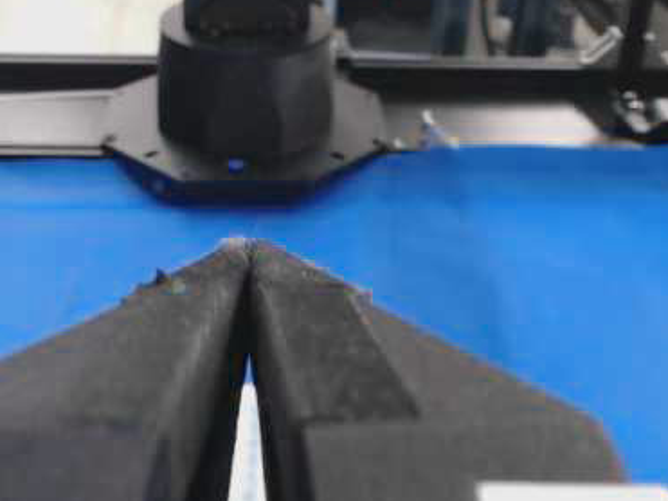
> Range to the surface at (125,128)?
82.6 centimeters
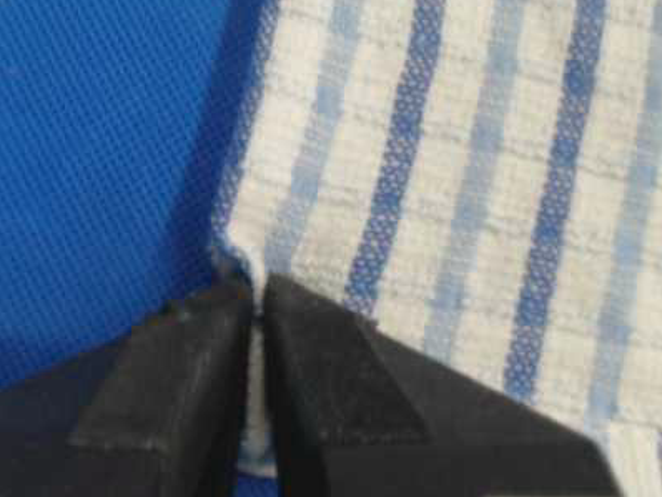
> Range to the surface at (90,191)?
16.4 centimeters
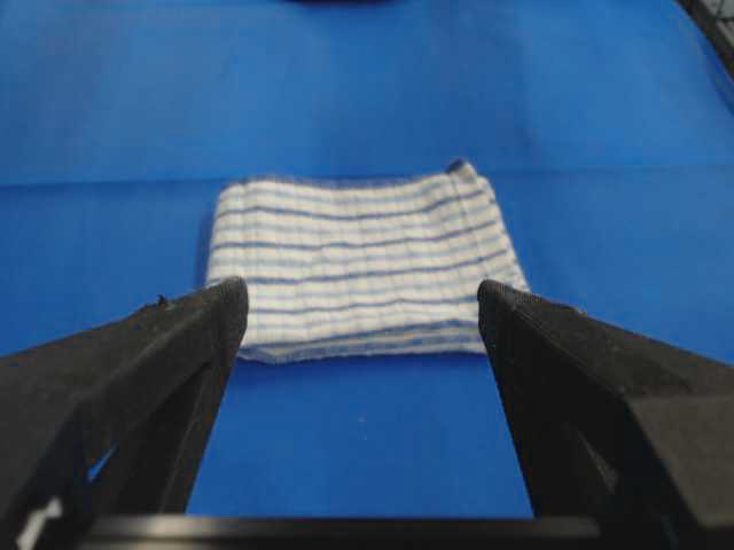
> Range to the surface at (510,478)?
35.4 centimeters
